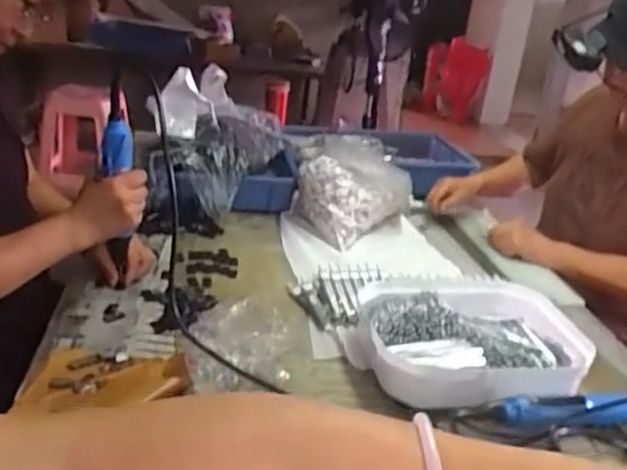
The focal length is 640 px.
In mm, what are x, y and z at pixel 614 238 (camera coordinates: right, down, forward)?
(570, 8, 1217)

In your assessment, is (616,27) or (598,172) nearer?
(616,27)

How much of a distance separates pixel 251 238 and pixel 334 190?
183 mm

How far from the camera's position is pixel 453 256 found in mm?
1222

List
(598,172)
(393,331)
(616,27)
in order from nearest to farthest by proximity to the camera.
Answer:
(393,331)
(616,27)
(598,172)

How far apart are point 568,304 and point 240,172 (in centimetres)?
64.7

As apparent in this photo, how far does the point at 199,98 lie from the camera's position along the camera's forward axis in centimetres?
129.9

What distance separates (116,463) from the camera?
23.4 cm

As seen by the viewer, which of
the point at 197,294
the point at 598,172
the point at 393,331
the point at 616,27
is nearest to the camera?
the point at 393,331

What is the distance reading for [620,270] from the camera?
1140 mm

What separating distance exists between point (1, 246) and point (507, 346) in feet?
2.201

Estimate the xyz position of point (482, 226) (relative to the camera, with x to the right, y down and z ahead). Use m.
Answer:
(0.347, -0.017, 1.318)

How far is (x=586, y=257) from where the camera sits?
1155 mm

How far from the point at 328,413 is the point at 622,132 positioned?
1148mm

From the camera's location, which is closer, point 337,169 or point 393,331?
point 393,331

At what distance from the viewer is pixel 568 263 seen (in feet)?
3.850

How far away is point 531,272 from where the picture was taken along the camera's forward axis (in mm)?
1189

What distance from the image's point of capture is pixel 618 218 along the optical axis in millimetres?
1216

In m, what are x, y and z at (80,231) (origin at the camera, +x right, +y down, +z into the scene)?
(-0.311, -0.005, 0.848)

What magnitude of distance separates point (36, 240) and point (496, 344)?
622mm

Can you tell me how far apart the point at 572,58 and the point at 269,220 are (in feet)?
2.075

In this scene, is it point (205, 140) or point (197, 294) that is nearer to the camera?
point (197, 294)

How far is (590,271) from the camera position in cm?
116.5
